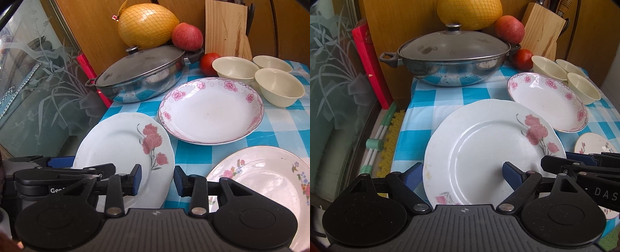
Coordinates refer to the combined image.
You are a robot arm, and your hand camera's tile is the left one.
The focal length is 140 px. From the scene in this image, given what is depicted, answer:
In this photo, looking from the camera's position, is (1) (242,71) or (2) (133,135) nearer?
(2) (133,135)

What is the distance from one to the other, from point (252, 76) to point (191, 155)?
245mm

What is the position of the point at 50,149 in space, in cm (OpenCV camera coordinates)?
(-52.3, 7.5, 57.5)

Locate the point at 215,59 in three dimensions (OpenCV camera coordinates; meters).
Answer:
(0.150, -0.191, 0.310)

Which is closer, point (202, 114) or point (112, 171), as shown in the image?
point (112, 171)

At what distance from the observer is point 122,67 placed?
12.68 inches

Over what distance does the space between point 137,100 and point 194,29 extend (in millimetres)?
232

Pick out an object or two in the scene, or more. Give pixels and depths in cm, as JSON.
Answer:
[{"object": "flowered plate", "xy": [267, 180], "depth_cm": 13.5}, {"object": "pink-rimmed deep plate", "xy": [211, 110], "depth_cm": 25.0}]

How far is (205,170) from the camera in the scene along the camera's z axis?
0.18 m

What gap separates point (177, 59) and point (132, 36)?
136 millimetres

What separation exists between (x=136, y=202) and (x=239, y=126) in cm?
18.3

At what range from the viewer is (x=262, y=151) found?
0.506 feet

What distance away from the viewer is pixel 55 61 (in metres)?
0.53

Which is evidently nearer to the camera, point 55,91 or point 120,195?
point 120,195

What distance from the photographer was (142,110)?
1.094 ft

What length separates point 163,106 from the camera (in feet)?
0.85

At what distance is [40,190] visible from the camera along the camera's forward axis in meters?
0.09

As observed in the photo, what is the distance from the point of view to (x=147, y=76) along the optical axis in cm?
28.2
